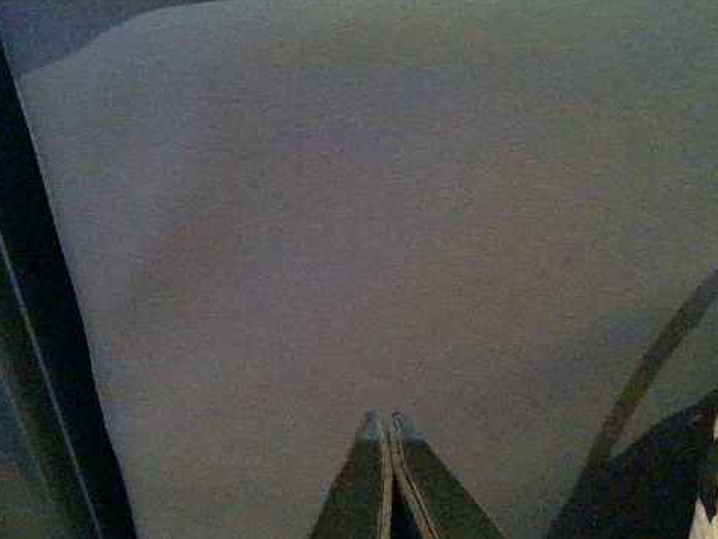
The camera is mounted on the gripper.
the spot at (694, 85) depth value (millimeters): 246
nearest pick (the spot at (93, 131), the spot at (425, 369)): spot at (93, 131)
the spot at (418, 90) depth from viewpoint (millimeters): 241
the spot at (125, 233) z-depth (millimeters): 267
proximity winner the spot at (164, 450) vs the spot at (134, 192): spot at (134, 192)
